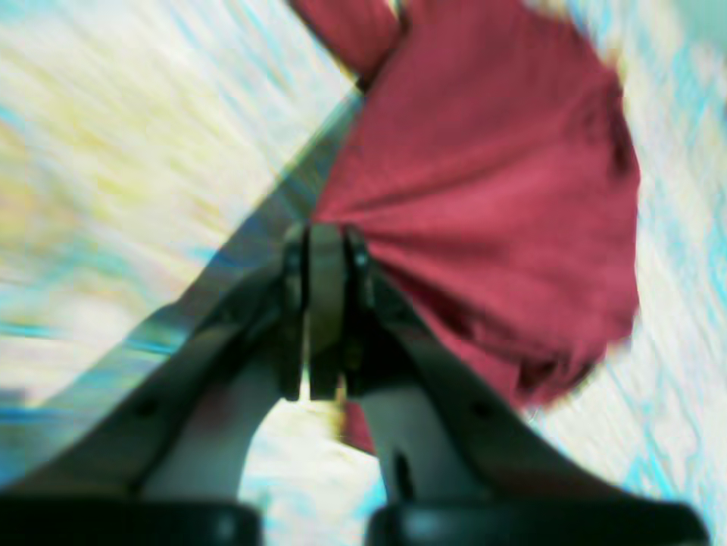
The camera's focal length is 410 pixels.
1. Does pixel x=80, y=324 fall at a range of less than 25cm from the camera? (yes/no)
Yes.
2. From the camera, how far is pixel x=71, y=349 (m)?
0.163m.
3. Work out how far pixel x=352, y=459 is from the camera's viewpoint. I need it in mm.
224mm.
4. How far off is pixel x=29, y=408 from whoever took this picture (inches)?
5.9in.
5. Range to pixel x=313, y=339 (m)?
0.097m.
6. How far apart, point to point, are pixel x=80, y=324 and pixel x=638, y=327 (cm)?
46.8cm.
